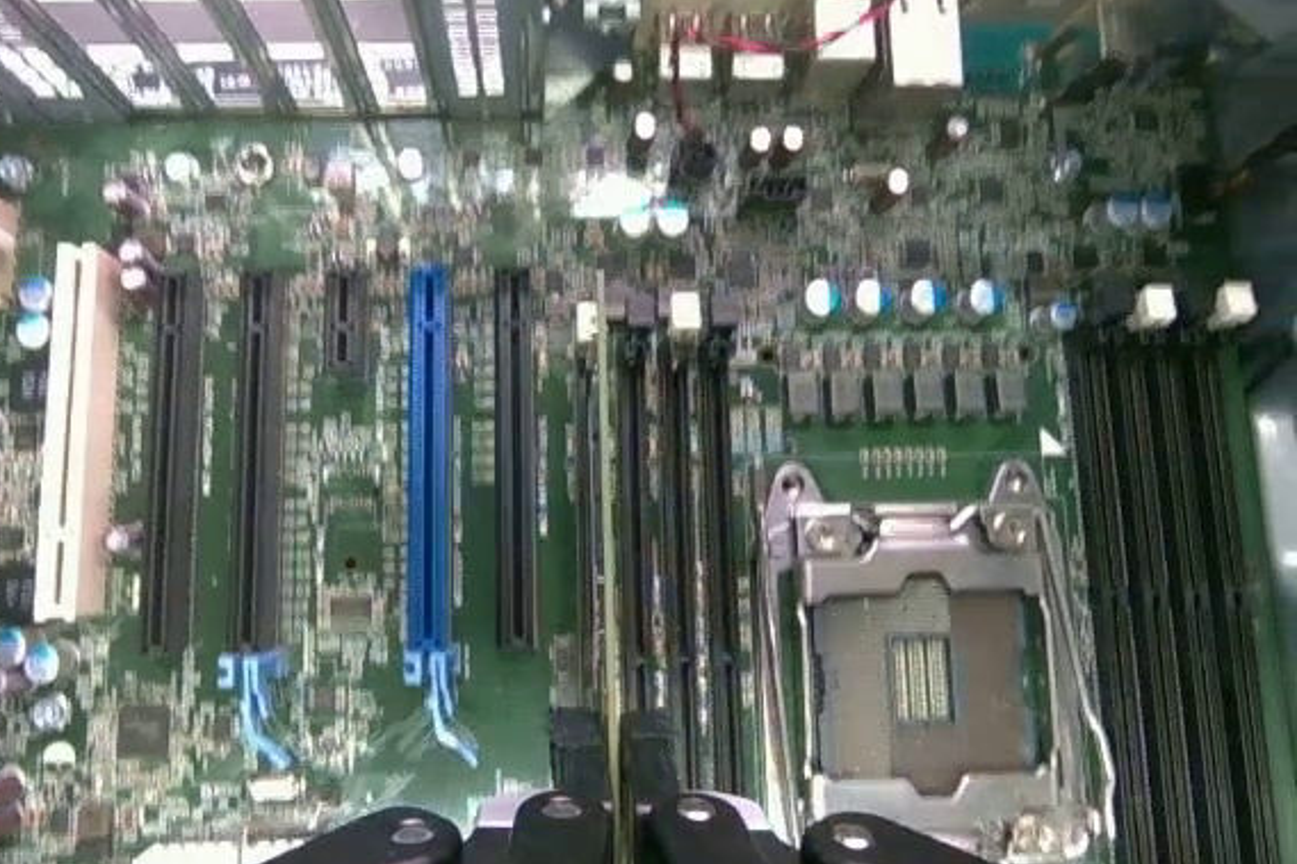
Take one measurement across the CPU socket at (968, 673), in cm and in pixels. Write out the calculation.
True size ≈ 7.2 cm
Endpoints: (780, 675), (1083, 672)
Apparent size = sqrt((1083 - 780)^2 + (675 - 672)^2) = 303 px
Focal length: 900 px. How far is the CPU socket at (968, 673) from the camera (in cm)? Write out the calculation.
Depth = focal length * true size / apparent size = 900 * 7.2 / 303 = 21.4 cm
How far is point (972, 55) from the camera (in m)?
0.231
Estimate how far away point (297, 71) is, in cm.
21.1
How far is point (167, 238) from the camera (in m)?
0.226
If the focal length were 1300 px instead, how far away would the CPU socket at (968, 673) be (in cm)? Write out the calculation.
Depth = focal length * true size / apparent size = 1300 * 7.2 / 303 = 30.9 cm
